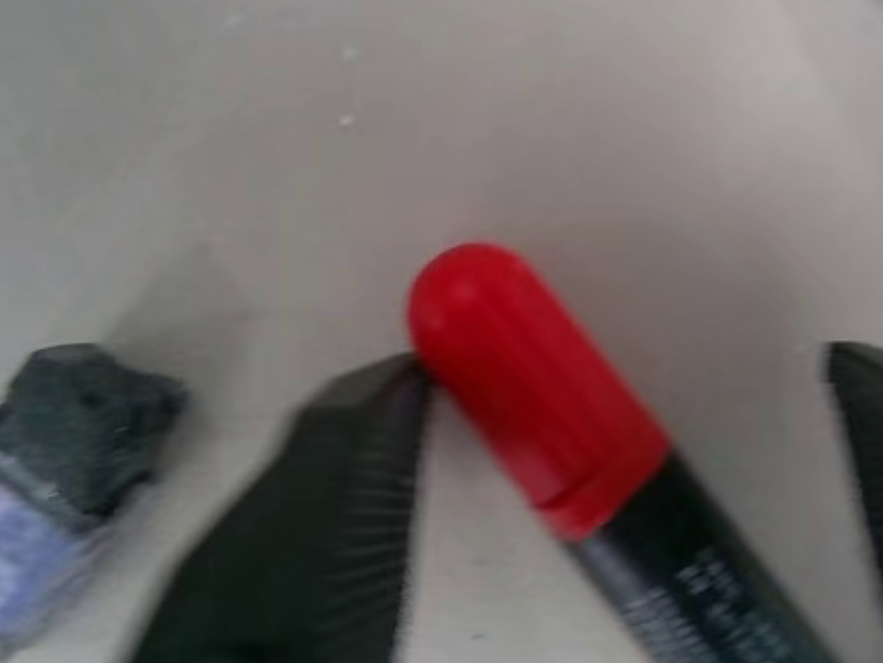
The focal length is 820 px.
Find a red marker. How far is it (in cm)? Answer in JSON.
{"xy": [622, 487], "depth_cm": 9.7}
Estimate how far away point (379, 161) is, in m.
0.108
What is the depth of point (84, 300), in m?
0.105
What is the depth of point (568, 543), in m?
0.099
